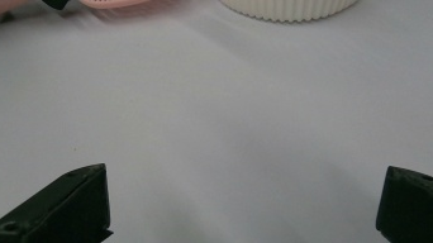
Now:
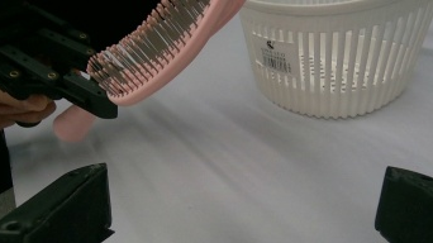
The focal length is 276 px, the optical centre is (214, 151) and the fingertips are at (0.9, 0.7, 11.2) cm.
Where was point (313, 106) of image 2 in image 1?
[270, 7]
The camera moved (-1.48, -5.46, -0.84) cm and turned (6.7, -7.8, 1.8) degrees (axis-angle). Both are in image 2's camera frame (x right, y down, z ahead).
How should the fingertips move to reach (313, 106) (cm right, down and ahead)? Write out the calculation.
In image 1: (270, 7)
Lens distortion: small
Without the rotation = (270, 7) rotated by (-6.7, 7.8, -1.8) degrees = (302, 39)
Disparity in y = 39 − 106 = -67 px
Pixels from centre = 39 − 151 = -112 px
Depth = (focal length × move down − pixels from centre × move ahead) / disparity = (276 × (-5.46) − (-112) × (-0.84)) / (-67) = (-1506.96 − 94.08) / (-67) = -1601.04 / (-67) = 23.9 cm
Right of the camera = (x − centre x) × depth / focal length = (313 − 214) × 23.9 / 276 = 8.6 cm
Down from the camera = (y − centre y) × depth / focal length = (106 − 151) × 23.9 / 276 = -3.9 cm
Offset = (right, down, depth) − fingertips = (8.6, -3.9, 23.9) − (0.9, 0.7, 11.2) = (7.7, -4.6, 12.7) cm
Is that point where the fingertips would close? no
